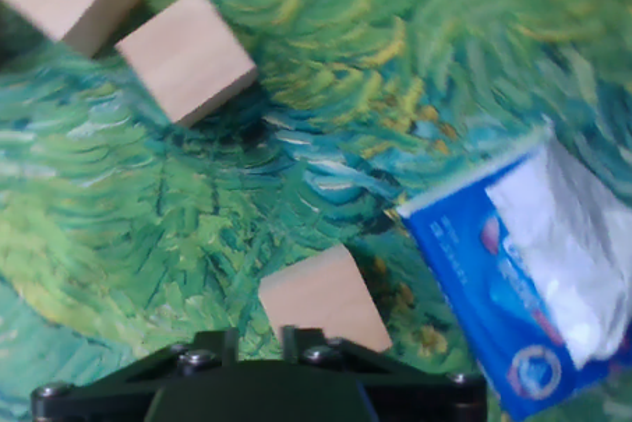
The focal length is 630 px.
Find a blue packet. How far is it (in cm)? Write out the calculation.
Location: (454, 224)
Opposite edges: (471, 179), (583, 389)
Span in pixels = √((583 − 471)² + (389 − 179)²) = 238 px
True span ≈ 14.2 cm
Distance from the camera = focal length × true span / span in pixels = 630 × 14.2 / 238 = 37.6 cm
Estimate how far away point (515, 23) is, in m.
0.43
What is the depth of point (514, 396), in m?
0.38
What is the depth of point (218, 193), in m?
0.43
